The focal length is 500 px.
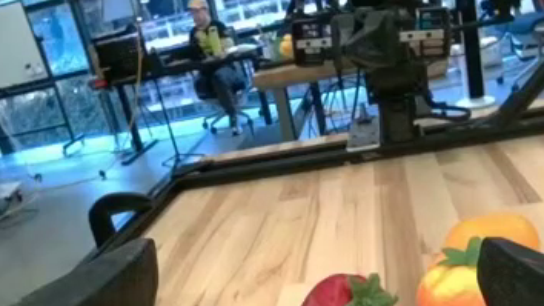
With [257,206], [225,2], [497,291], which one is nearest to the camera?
[497,291]

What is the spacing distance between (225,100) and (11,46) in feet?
6.128

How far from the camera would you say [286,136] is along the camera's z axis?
7.244 feet

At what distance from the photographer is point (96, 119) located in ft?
15.315

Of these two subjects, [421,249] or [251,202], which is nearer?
[421,249]

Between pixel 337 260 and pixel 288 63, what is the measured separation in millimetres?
1729

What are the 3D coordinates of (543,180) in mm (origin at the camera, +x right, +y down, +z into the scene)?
(304, 31, 555)

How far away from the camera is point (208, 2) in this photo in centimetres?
447.4

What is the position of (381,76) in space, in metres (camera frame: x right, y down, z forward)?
(0.154, -0.107, 0.706)

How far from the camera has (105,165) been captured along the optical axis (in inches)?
175.58

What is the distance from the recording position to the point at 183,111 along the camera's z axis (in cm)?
445.2

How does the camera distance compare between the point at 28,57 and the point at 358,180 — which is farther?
the point at 28,57

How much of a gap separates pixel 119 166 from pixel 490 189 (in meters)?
4.092

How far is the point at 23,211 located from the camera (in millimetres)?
4002

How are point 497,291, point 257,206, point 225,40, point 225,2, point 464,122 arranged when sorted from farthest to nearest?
1. point 225,2
2. point 225,40
3. point 464,122
4. point 257,206
5. point 497,291

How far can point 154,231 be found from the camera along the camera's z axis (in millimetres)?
675

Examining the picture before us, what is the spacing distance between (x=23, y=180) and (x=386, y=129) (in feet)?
14.674

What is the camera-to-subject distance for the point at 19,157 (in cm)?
473.7

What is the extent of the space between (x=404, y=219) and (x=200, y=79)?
145.96 inches

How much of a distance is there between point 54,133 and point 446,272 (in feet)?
15.995

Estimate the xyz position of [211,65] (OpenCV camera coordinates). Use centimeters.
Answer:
(-47.5, -68.0, 392.8)

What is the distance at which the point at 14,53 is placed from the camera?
422.1cm
